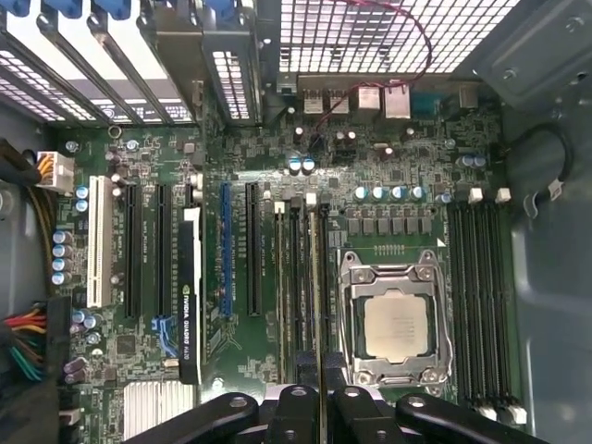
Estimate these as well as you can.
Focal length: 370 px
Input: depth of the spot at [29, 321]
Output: 20.9cm
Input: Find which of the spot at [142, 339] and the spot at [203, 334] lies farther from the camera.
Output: The spot at [142, 339]
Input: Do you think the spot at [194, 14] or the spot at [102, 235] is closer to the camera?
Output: The spot at [194, 14]
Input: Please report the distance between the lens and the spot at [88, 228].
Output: 24.6cm
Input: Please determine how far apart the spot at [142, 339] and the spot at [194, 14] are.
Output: 19.9cm
